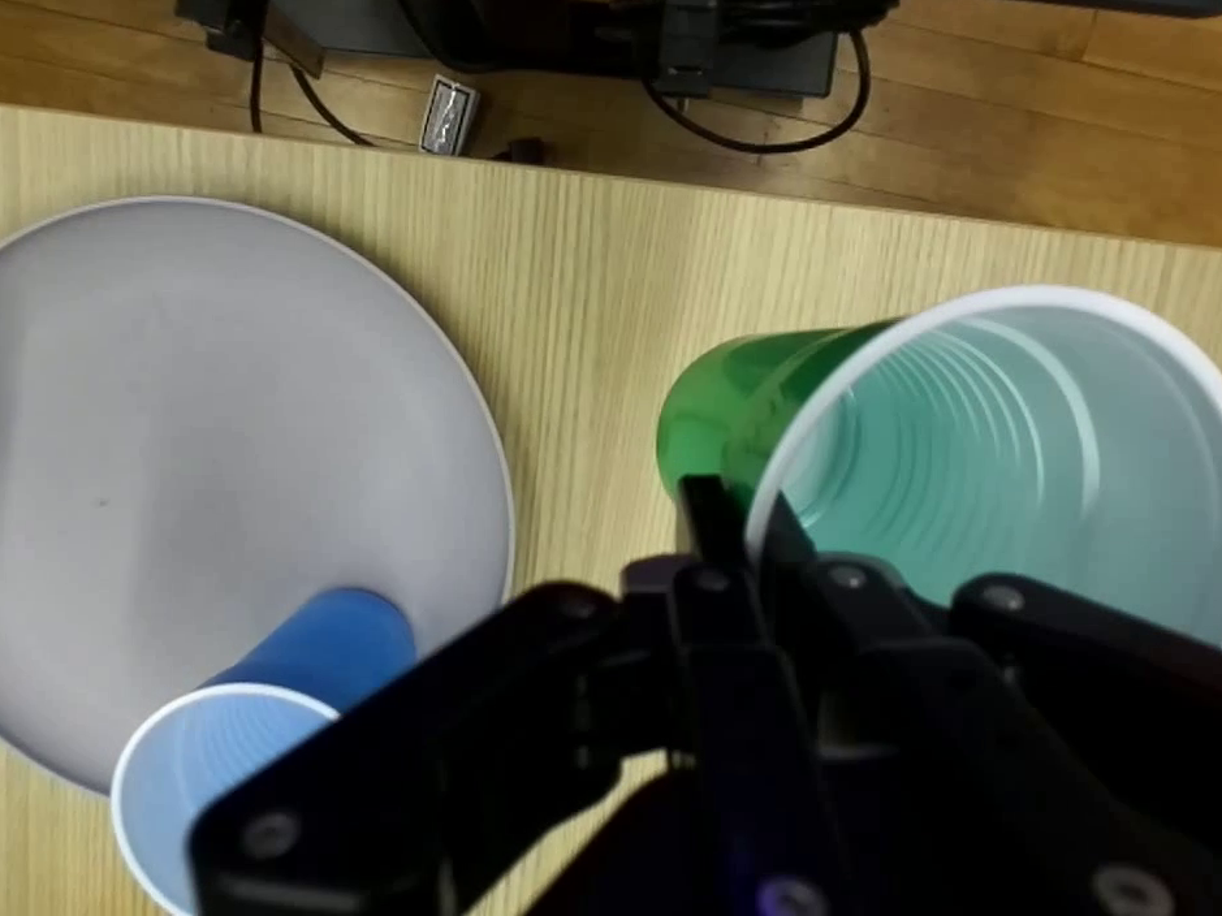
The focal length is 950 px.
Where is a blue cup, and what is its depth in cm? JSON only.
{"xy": [335, 653], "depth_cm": 35.6}
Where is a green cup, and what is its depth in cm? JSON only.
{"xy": [1006, 432], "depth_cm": 20.9}
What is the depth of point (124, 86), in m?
1.173
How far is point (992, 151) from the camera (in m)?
1.126
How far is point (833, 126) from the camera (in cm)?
112.3
